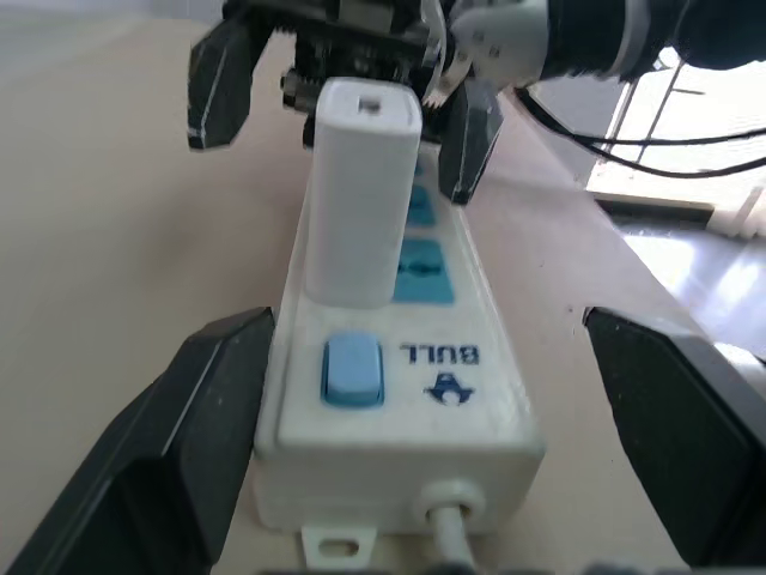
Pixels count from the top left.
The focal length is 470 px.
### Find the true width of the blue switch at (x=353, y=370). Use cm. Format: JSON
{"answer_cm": 1.2}

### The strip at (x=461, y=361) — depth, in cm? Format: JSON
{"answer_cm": 10.5}

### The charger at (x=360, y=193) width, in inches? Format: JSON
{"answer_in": 0.8}

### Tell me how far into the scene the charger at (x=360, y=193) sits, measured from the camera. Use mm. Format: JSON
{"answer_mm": 98}

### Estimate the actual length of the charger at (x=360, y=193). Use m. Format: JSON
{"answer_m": 0.053}

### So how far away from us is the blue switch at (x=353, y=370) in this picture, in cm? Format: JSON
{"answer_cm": 9.3}

